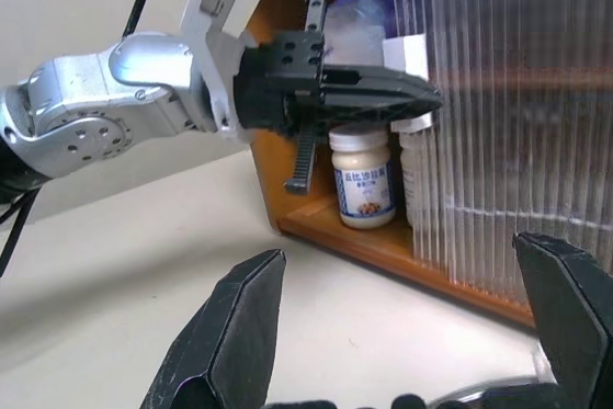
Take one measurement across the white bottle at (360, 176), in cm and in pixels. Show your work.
Real span ≈ 4.9 cm
Opposite edges: (336, 180), (389, 172)
Apparent span = √((389 - 336)² + (180 - 172)²) = 54 px
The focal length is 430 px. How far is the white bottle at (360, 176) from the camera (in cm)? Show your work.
Distance = focal length × real span / apparent span = 430 × 4.9 / 54 = 39.0 cm
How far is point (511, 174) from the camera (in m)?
0.255
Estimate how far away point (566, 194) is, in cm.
23.6
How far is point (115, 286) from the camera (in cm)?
38.0
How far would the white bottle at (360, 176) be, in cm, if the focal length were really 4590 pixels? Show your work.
Distance = focal length × real span / apparent span = 4590 × 4.9 / 54 = 416.5 cm
